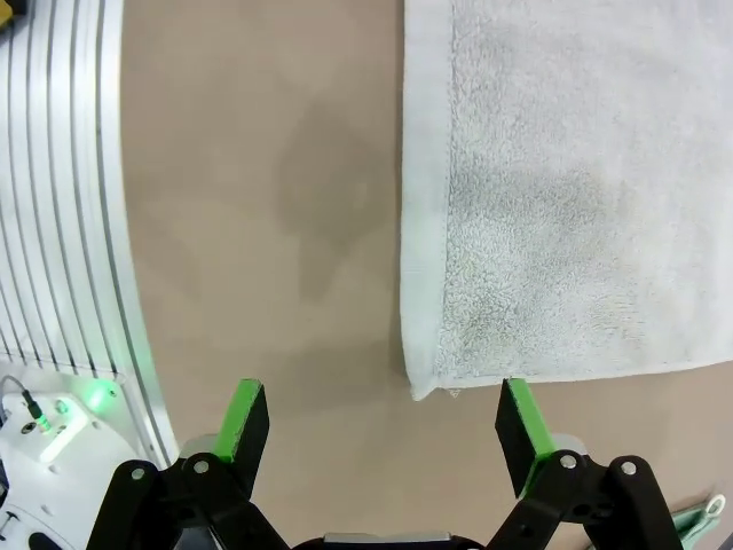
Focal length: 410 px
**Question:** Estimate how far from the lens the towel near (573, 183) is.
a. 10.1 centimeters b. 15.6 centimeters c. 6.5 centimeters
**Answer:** b.

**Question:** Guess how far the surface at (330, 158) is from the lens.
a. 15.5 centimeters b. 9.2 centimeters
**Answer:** a.

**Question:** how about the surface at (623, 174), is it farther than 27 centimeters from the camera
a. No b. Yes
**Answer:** a.

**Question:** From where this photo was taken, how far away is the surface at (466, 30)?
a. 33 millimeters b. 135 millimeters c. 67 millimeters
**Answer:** b.

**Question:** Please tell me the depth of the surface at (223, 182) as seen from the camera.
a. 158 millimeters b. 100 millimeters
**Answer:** a.

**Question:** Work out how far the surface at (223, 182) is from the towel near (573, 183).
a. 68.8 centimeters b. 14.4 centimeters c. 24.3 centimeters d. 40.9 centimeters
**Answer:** b.

